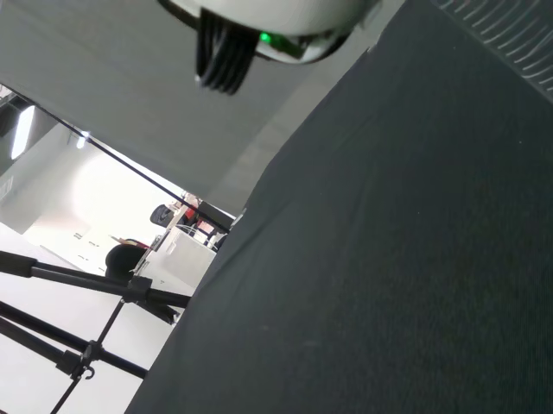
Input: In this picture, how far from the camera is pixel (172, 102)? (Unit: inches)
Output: 83.3 in
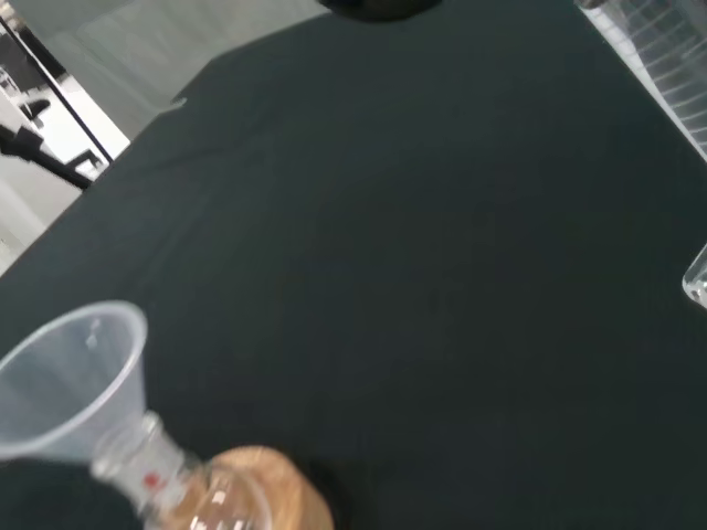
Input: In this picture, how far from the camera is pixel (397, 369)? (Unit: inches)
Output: 13.4 in
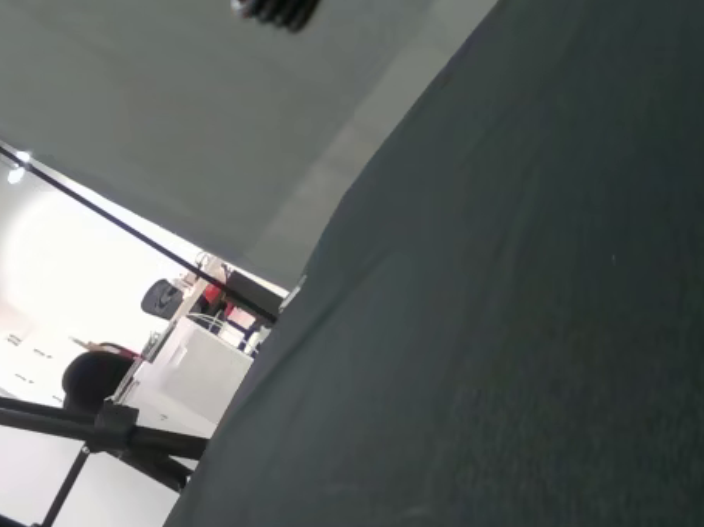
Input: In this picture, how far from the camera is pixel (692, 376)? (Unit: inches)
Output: 6.9 in
